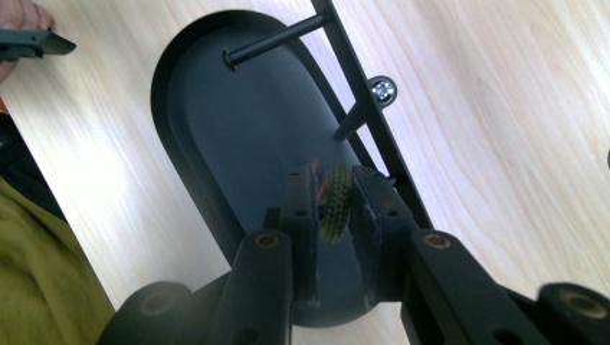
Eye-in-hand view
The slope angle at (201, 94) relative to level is 1 degree.
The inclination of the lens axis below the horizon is 87 degrees.
